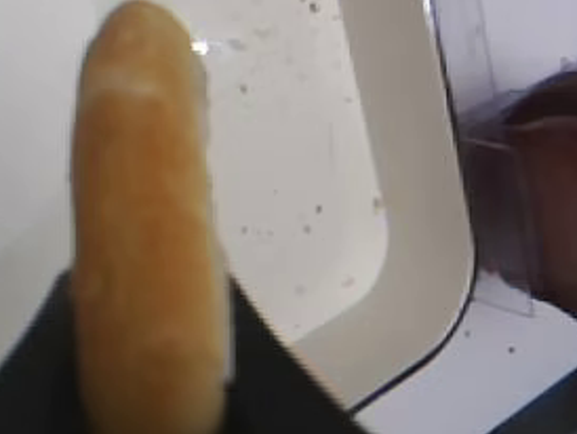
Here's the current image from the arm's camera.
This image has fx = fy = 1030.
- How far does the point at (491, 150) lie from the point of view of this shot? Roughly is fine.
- 29 cm
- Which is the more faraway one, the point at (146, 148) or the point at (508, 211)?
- the point at (508, 211)
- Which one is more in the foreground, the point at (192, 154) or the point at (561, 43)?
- the point at (192, 154)
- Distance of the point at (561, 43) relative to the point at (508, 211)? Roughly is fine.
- 7 cm
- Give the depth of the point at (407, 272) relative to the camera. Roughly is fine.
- 31 cm
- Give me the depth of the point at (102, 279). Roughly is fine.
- 9 cm
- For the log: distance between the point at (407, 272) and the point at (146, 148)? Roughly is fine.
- 22 cm
